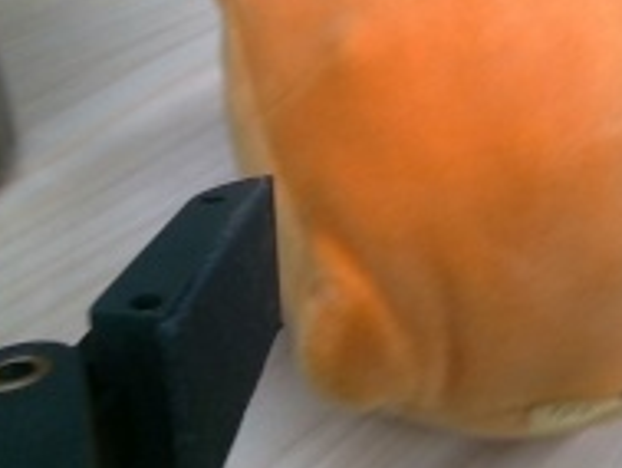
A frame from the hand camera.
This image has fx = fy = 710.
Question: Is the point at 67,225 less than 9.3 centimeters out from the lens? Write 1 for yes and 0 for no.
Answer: 0

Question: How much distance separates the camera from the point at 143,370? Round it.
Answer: 7 centimeters

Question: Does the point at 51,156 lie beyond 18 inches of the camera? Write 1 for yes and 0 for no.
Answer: 0

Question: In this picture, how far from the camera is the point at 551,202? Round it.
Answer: 12 centimeters

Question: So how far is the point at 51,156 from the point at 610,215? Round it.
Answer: 17 centimeters

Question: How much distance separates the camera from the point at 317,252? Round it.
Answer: 13 centimeters

